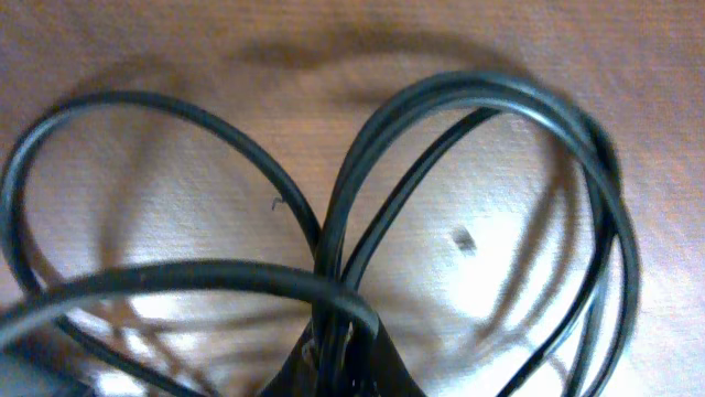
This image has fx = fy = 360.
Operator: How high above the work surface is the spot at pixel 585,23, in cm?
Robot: About 0.0 cm
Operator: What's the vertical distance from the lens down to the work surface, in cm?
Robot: About 8.6 cm
